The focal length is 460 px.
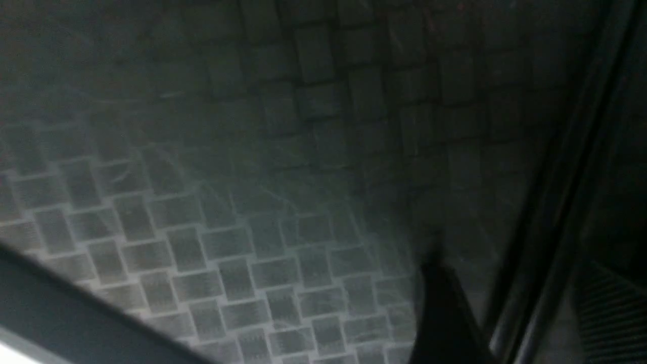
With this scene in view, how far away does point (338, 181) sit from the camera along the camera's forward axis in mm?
105

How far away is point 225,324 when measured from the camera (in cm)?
11.7

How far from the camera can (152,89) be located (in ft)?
0.321

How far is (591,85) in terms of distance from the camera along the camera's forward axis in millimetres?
101

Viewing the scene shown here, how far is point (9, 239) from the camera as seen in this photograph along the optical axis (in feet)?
0.357

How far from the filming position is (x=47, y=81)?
0.097m

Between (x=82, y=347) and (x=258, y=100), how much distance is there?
7.9 cm

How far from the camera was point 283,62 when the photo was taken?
0.317 ft

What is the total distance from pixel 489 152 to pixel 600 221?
0.111ft

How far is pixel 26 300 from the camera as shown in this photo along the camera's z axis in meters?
0.114

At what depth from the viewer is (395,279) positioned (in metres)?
0.114

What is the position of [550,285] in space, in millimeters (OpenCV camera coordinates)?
(55, 24, 116)

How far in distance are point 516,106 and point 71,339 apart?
122 mm

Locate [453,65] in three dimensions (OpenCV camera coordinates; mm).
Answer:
(26, -26, 98)

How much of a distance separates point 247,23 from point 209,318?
0.072 meters

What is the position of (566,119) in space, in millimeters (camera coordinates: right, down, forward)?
(52, -16, 103)

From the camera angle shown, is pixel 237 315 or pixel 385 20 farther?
pixel 237 315

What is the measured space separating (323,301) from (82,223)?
6.0 centimetres
